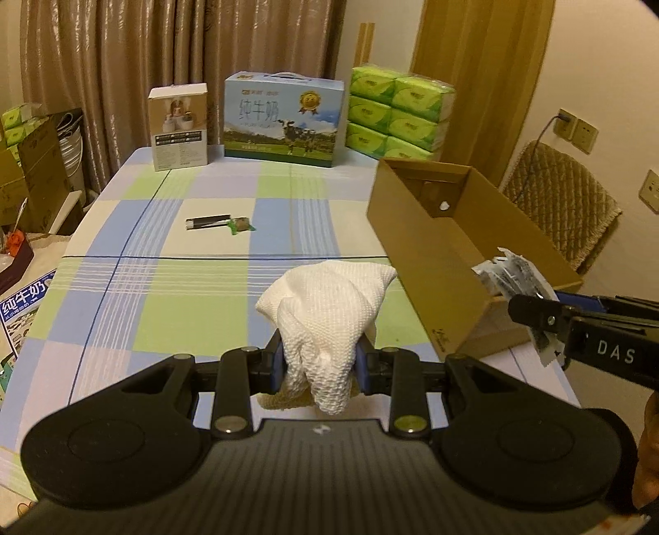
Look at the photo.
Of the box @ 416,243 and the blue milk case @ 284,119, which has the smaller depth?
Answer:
The nearer one is the box.
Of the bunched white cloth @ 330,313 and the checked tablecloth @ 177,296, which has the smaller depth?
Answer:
The nearer one is the bunched white cloth.
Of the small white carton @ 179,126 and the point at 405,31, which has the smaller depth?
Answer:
The nearer one is the small white carton @ 179,126.
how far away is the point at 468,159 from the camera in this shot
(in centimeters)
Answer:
Roughly 94.6 cm.
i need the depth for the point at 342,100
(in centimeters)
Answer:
Roughly 62.8 cm from the viewpoint.
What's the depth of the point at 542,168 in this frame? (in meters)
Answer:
Approximately 0.774 m.
